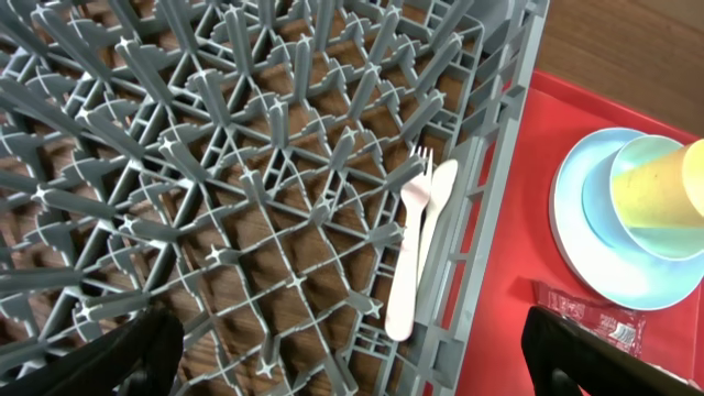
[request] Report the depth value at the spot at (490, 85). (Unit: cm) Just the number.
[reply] 32.2
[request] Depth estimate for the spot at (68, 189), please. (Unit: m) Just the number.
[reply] 0.286
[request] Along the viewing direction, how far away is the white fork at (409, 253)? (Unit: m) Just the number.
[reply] 0.290
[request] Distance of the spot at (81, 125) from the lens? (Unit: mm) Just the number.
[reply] 281
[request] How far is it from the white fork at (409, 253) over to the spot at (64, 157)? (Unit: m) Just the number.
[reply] 0.296
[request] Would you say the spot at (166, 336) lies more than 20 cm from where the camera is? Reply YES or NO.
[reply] NO
